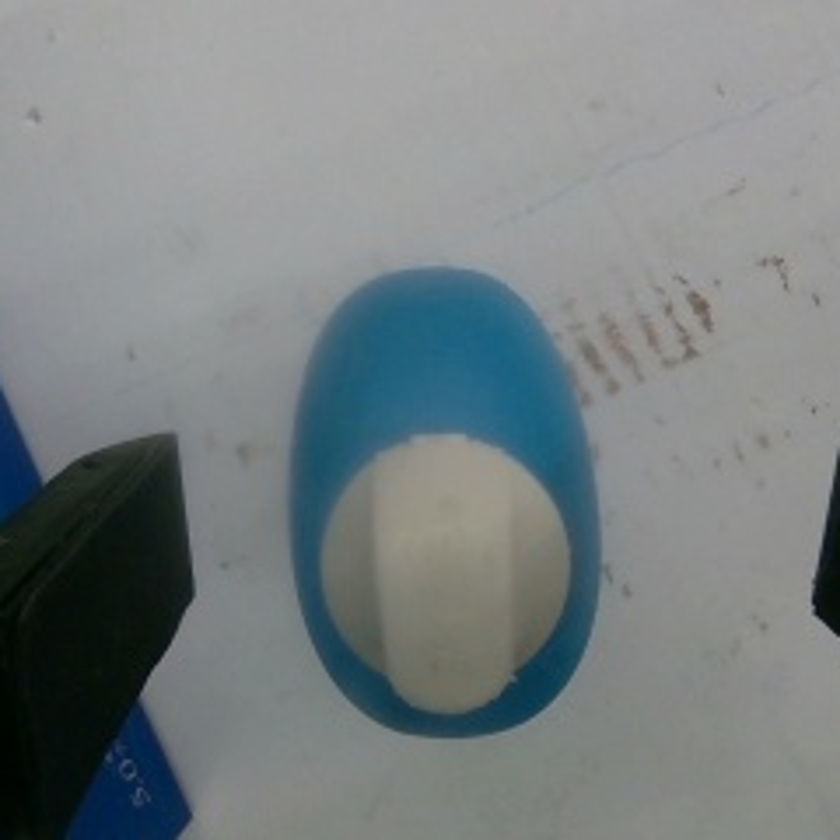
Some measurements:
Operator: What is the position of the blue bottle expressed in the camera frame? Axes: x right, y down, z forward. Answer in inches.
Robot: (0.1, 0.2, 3.9)
